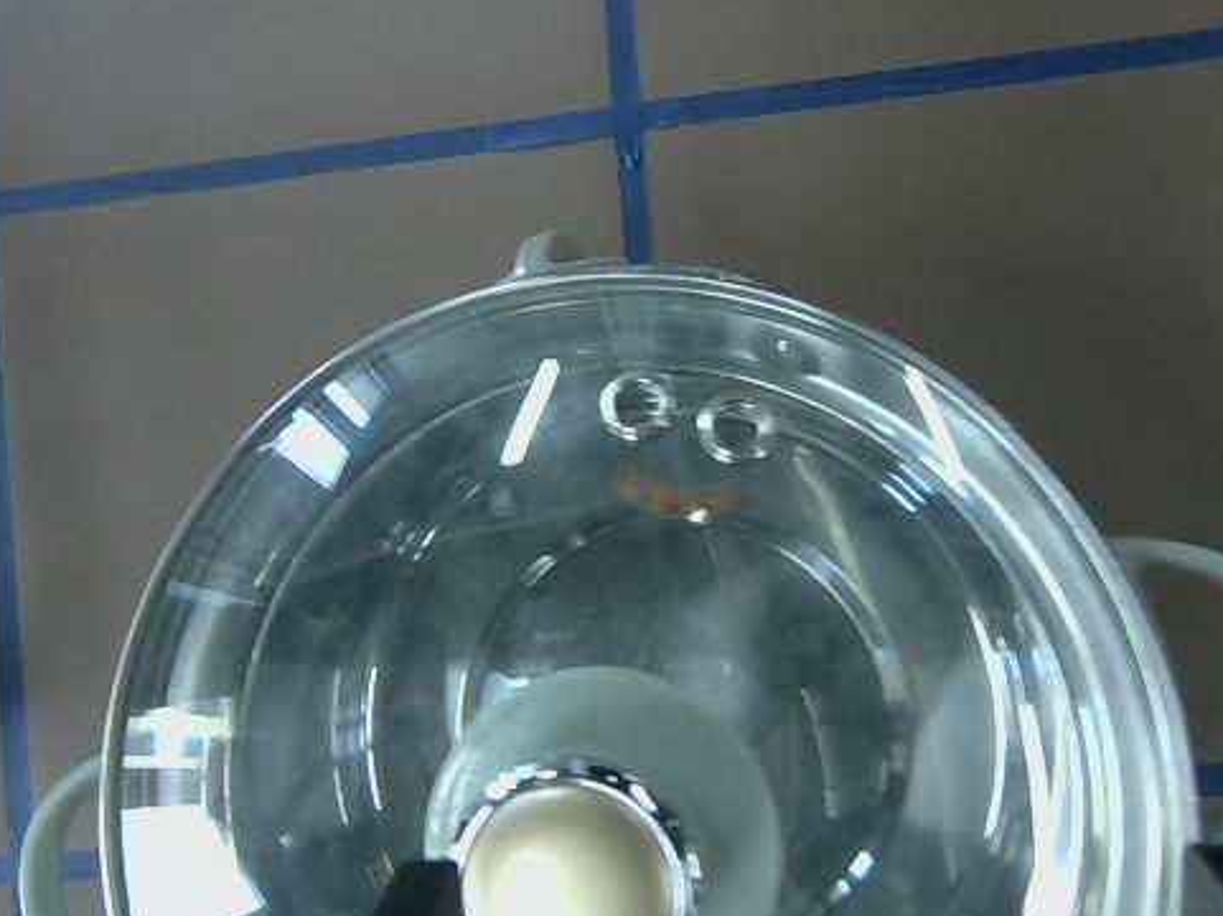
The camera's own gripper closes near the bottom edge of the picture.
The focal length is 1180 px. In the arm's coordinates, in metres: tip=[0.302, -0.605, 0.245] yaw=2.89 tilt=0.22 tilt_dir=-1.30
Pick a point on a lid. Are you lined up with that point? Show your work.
Lid: pixel (636, 566)
Going straight down, the gripper lands at: (838, 717)
Gap right in the image: about -0.055 m
Gap up in the image: about 0.040 m
Image right, in the arm's axes = (cos(yaw), sin(yaw)) = (cos(2.89), sin(2.89)) = (-0.969, 0.249)
Image up, in the arm's axes = (-sin(yaw), cos(yaw)) = (-0.249, -0.969)
Move = gap right * image right + gap up * image up = -0.055 * (-0.969, 0.249) + 0.040 * (-0.249, -0.969) = (0.043, -0.052) m
Target = tip + move = (0.302, -0.605) + (0.043, -0.052) = (0.345, -0.657) m
Distance to move = sqrt(0.043^2 + (-0.052)^2) = 0.067 m
Lined up (within 0.02 m)? 0.067 >= 0.02, so no
